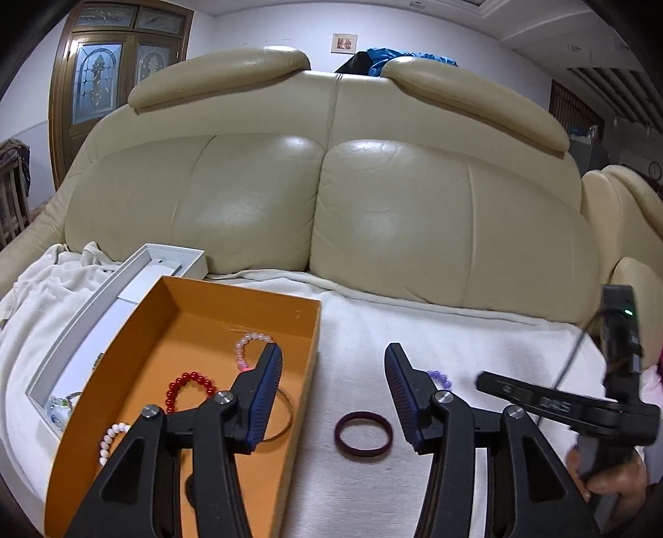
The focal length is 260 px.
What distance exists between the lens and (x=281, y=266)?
406 mm

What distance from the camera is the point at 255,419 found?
0.253 feet

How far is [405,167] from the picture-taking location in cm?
36.8

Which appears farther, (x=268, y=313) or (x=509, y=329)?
(x=509, y=329)

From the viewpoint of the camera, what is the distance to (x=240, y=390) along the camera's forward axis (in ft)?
0.289

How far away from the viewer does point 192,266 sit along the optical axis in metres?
0.327

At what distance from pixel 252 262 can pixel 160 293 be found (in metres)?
0.165

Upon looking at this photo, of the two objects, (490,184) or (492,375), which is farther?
(490,184)

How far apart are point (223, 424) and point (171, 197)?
0.447 meters

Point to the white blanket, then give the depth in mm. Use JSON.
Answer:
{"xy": [477, 344], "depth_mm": 308}

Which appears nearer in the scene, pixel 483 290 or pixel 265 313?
pixel 265 313

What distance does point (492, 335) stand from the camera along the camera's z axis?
326 millimetres

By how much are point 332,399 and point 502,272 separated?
323 mm

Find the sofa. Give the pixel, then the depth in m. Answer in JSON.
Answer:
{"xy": [332, 186], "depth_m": 0.396}

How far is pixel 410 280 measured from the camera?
1.195 ft

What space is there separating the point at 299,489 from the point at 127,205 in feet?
1.821

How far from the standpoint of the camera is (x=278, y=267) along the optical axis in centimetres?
40.4

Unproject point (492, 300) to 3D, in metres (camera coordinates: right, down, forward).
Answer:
(0.262, 0.026, 0.353)

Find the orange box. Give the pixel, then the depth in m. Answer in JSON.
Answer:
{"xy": [232, 315], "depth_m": 0.279}

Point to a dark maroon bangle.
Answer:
(364,433)

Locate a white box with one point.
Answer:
(75, 331)

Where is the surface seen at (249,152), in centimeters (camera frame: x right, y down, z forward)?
(-14.9, -24.2, 40.4)
